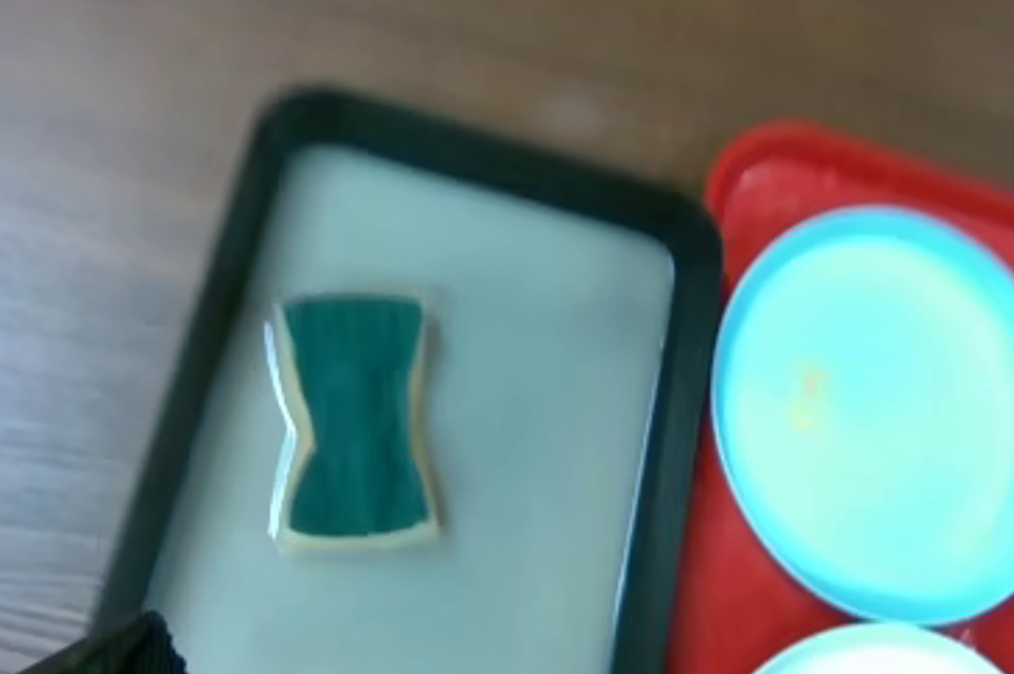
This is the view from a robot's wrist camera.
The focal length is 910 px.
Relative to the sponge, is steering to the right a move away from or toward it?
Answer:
Away from.
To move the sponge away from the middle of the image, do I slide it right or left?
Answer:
Left.
